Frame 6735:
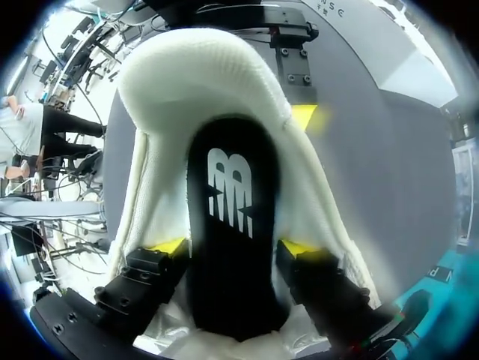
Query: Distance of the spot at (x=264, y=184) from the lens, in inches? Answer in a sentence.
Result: The distance between the lens and the spot at (x=264, y=184) is 3.7 inches.
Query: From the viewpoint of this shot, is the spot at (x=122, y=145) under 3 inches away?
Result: no
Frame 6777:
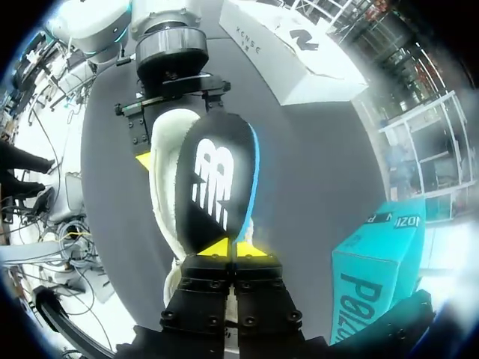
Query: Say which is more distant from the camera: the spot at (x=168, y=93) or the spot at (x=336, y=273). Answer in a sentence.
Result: Of the spot at (x=168, y=93) and the spot at (x=336, y=273), the one with the larger depth is the spot at (x=336, y=273).
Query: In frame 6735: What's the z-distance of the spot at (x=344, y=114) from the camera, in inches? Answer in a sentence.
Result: Relative to the camera, the spot at (x=344, y=114) sits at a depth of 4.8 inches.
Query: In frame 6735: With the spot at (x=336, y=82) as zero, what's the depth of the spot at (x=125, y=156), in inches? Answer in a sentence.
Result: Seen from the camera, the spot at (x=125, y=156) lies further off than the spot at (x=336, y=82) by about 1.7 inches.
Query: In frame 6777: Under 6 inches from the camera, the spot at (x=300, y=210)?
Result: no
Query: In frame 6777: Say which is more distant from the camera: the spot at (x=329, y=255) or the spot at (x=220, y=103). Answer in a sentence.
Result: Comparing the spot at (x=220, y=103) and the spot at (x=329, y=255), the more distant object is the spot at (x=329, y=255).
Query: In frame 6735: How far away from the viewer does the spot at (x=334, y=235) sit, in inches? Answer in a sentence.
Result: The image puts the spot at (x=334, y=235) at a depth of 2.7 inches.
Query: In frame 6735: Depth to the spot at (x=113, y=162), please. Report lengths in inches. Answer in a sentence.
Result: The distance from the camera to the spot at (x=113, y=162) is 6.7 inches.
